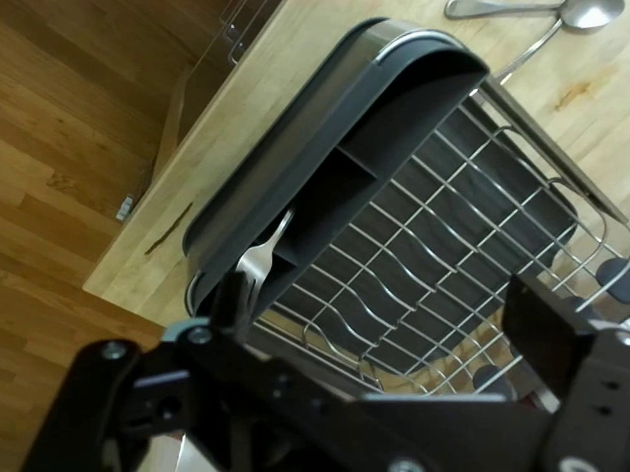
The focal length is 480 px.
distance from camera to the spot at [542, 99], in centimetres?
52.6 cm.
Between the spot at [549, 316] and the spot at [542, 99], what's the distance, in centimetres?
45.7 cm.
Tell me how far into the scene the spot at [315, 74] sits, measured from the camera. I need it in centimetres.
41.5 cm.
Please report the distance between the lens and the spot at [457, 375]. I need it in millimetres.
610 mm.
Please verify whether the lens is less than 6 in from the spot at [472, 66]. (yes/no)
No.
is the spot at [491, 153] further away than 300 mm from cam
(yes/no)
Yes.
